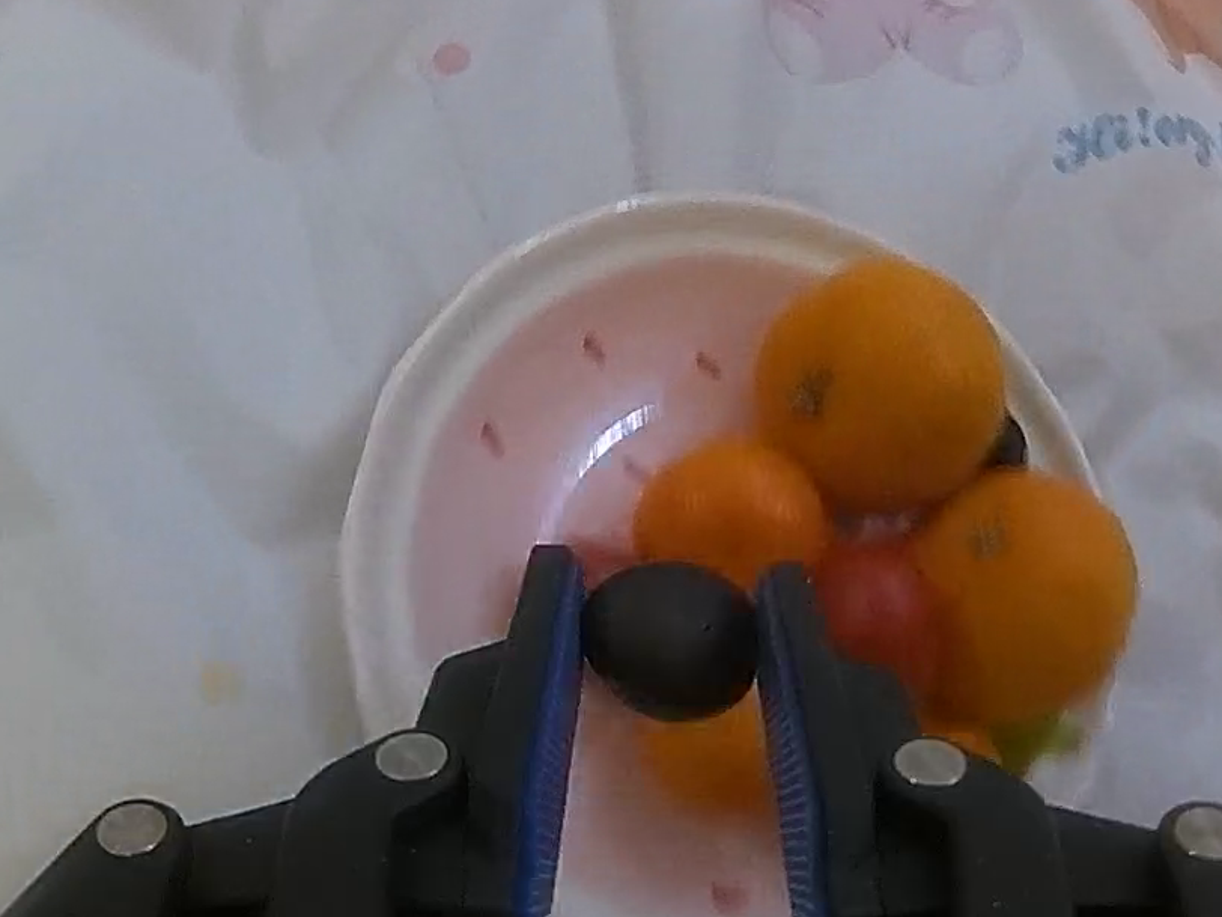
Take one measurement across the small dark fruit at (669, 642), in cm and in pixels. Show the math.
True span ≈ 2.1 cm
Edge pixels: (669, 563), (669, 722)
Span in pixels = 722 - 563 = 159 px
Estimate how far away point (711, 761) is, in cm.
17.3
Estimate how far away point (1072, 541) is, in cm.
19.3
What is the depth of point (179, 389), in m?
0.190
